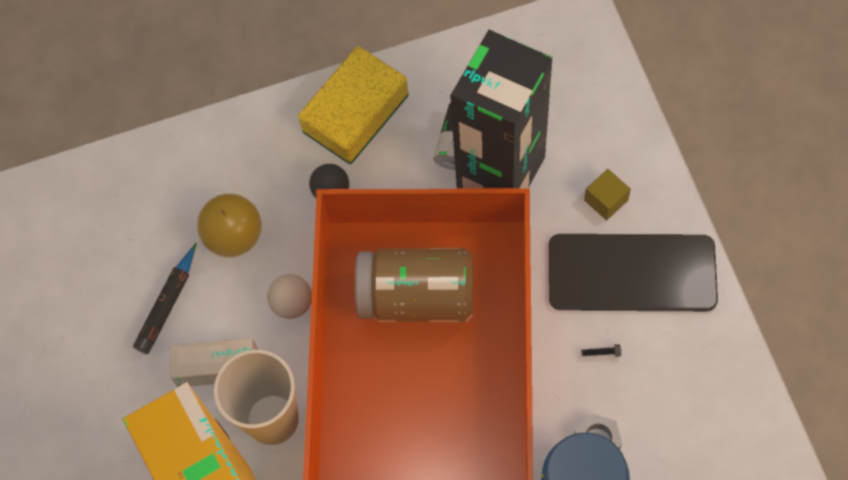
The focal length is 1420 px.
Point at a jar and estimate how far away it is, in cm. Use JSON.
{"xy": [414, 285], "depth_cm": 130.2}
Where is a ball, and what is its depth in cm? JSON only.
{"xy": [328, 178], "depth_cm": 138.0}
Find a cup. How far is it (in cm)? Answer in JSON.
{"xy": [258, 396], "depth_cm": 133.0}
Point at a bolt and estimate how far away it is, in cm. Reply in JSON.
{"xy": [602, 351], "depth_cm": 133.3}
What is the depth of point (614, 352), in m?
1.33
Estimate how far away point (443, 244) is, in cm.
138.8
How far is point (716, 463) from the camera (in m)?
1.30
